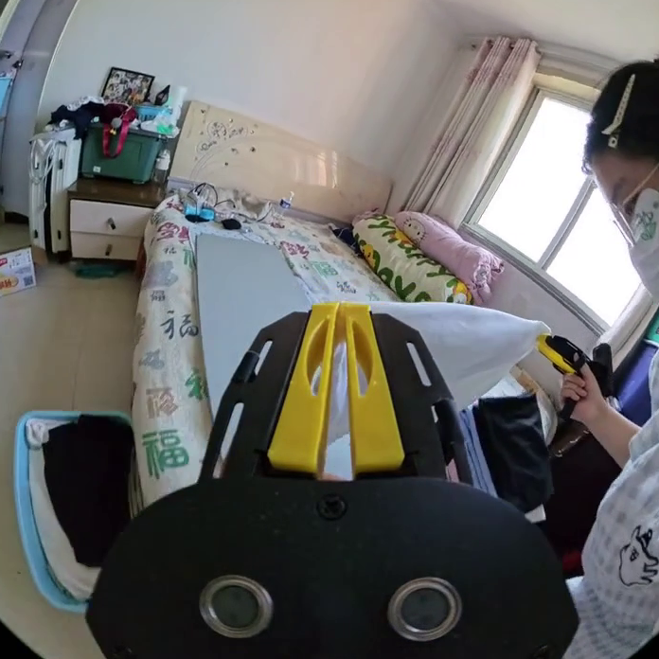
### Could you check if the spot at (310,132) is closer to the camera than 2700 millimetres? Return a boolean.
true

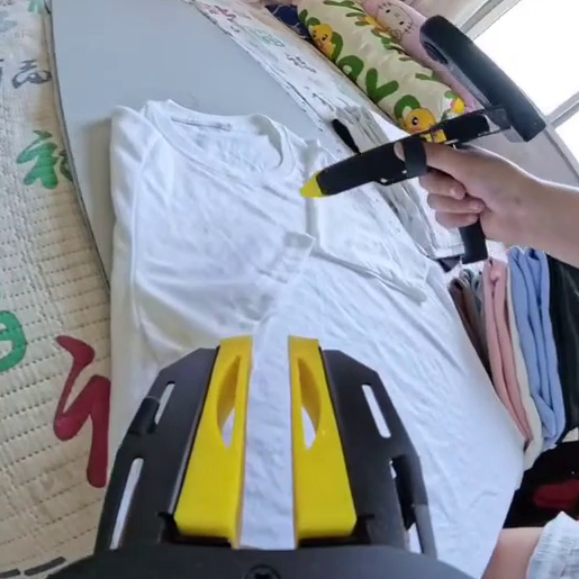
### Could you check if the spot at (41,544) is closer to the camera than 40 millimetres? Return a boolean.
false

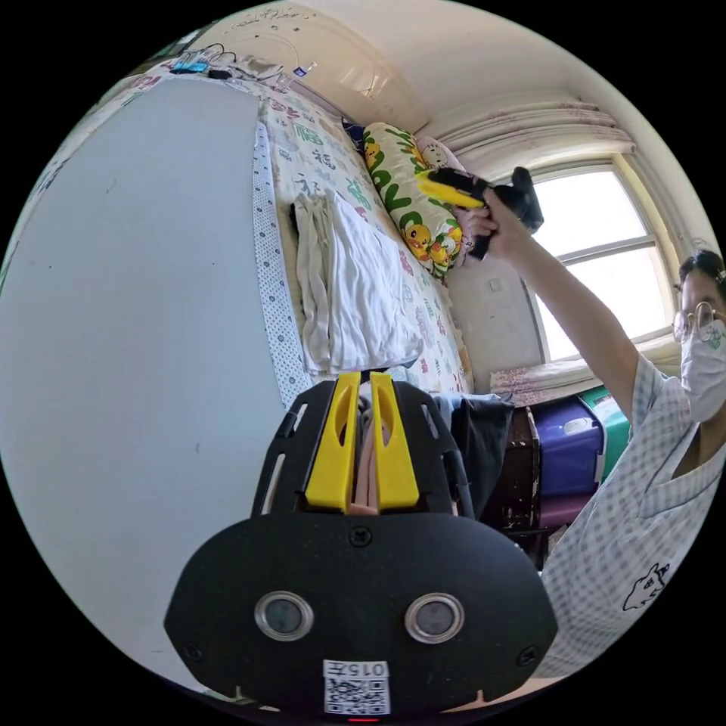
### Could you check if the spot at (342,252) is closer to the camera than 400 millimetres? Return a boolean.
true

